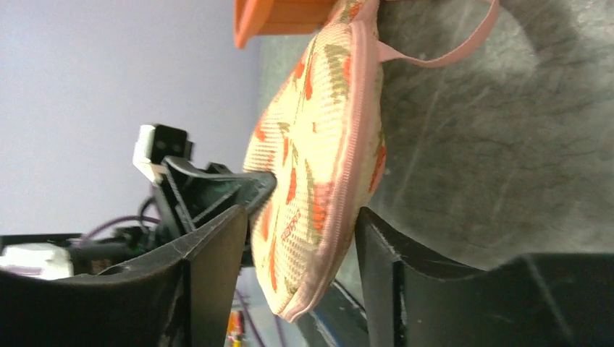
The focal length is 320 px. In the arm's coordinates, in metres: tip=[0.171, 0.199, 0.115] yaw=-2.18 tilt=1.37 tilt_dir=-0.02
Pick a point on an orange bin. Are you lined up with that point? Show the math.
Orange bin: at (265, 17)
Going straight down, the gripper lands at: (300, 211)
Gap right in the image ≈ -0.145 m
Gap up in the image ≈ 0.182 m
Image right, in the arm's axes = (cos(yaw), sin(yaw)) = (cos(-2.18), sin(-2.18)) = (-0.572, -0.820)
Image up, in the arm's axes = (-sin(yaw), cos(yaw)) = (0.820, -0.572)
Move = gap right · image right + gap up · image up = -0.145 · (-0.572, -0.820) + 0.182 · (0.820, -0.572) = (0.232, 0.015) m
Goal = tip + move = (0.171, 0.199) + (0.232, 0.015) = (0.403, 0.214) m
Distance to move = √(0.232² + 0.015²) = 0.232 m
Lined up (within 0.02 m)? 0.232 ≥ 0.02, so no
